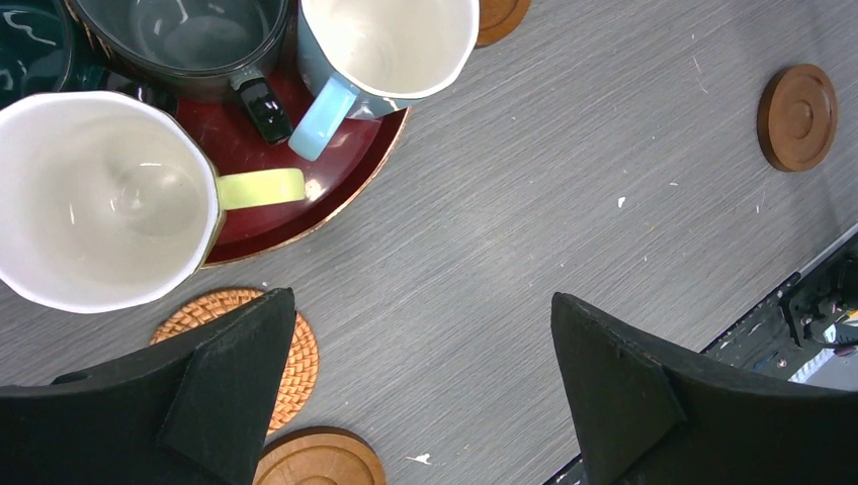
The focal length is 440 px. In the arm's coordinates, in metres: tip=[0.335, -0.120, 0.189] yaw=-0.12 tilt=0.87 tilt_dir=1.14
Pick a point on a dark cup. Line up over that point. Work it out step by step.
Dark cup: at (49, 60)
Going straight down, the gripper lands at: (343, 256)
Error right in the image ~ -0.161 m
Error up in the image ~ 0.114 m
Image right, in the arm's axes = (cos(yaw), sin(yaw)) = (cos(-0.12), sin(-0.12)) = (0.993, -0.120)
Image up, in the arm's axes = (-sin(yaw), cos(yaw)) = (0.120, 0.993)
Move = error right * image right + error up * image up = -0.161 * (0.993, -0.120) + 0.114 * (0.120, 0.993) = (-0.146, 0.133) m
Target = tip + move = (0.335, -0.120) + (-0.146, 0.133) = (0.189, 0.013) m
Length of the move = sqrt((-0.146)**2 + 0.133**2) = 0.197 m
Lined up to begin with (within 0.02 m)? 0.197 >= 0.02, so no
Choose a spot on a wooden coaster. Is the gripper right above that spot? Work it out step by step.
Wooden coaster: at (216, 303)
Going straight down, the gripper lands at: (343, 256)
Error right in the image ~ -0.083 m
Error up in the image ~ -0.028 m
Image right, in the arm's axes = (cos(yaw), sin(yaw)) = (cos(-0.12), sin(-0.12)) = (0.993, -0.120)
Image up, in the arm's axes = (-sin(yaw), cos(yaw)) = (0.120, 0.993)
Move = error right * image right + error up * image up = -0.083 * (0.993, -0.120) + (-0.028) * (0.120, 0.993) = (-0.086, -0.018) m
Target = tip + move = (0.335, -0.120) + (-0.086, -0.018) = (0.249, -0.138) m
Length of the move = sqrt((-0.086)**2 + (-0.018)**2) = 0.088 m
Lined up (within 0.02 m)? 0.088 >= 0.02, so no
